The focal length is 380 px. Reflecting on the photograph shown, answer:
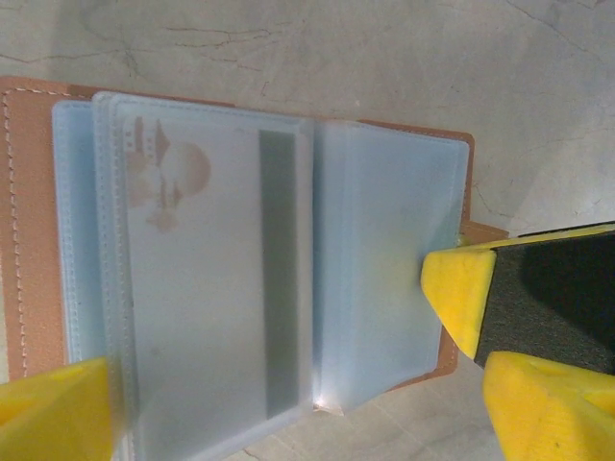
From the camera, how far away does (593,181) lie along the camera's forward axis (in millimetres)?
203

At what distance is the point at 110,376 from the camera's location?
0.09 m

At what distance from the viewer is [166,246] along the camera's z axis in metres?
0.09

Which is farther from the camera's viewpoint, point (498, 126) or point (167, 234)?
point (498, 126)

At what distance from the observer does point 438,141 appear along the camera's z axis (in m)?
0.14

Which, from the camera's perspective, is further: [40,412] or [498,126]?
[498,126]

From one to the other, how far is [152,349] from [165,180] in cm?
4.0

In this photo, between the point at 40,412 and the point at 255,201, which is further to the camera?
the point at 255,201

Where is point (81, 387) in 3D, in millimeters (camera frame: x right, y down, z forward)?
(-45, 32, 76)

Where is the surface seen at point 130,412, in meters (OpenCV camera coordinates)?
(-0.041, 0.043, 0.089)

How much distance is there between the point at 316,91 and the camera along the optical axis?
12.7 centimetres

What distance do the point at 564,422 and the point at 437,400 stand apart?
0.364 feet

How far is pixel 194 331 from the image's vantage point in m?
0.10

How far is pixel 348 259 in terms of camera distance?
0.12 metres

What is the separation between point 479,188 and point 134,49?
14.3 cm

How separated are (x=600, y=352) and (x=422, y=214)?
64 millimetres

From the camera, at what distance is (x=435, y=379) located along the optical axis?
0.17m
